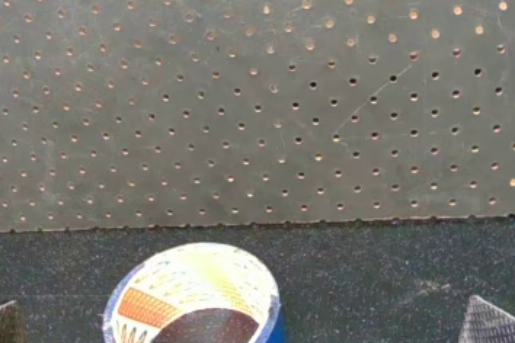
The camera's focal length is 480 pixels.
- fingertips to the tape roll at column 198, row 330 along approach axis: 13.0 centimetres
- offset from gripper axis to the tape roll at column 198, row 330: Left by 3.0 centimetres, down by 15.3 centimetres
